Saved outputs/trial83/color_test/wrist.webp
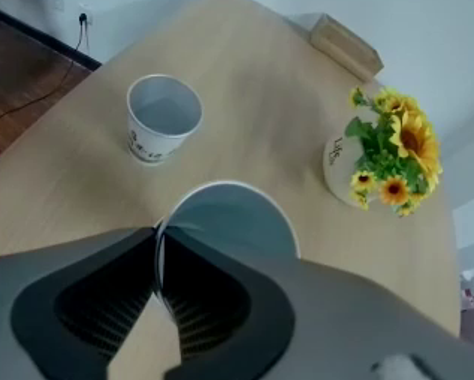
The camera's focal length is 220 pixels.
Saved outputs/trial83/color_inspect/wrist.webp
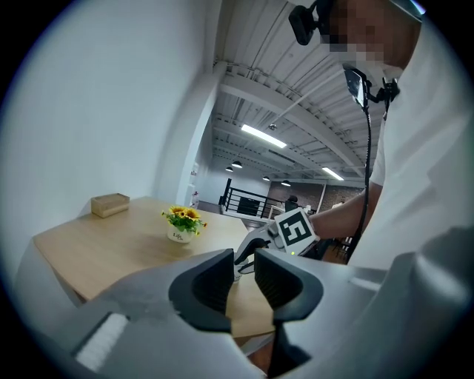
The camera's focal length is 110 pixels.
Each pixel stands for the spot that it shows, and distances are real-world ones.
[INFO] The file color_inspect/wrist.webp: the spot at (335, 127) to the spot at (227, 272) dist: 2849 mm
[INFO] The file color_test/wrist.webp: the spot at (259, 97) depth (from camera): 387 mm
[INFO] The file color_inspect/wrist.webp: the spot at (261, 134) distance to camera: 2147 mm
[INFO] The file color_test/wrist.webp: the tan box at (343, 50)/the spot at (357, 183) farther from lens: the tan box at (343, 50)
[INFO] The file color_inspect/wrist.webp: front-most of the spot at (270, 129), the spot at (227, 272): the spot at (227, 272)
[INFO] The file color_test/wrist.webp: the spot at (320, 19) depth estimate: 601 mm
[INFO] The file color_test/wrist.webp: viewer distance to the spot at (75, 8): 671 mm
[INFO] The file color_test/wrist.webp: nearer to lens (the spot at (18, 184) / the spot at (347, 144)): the spot at (18, 184)
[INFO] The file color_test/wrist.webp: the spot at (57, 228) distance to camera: 178 mm
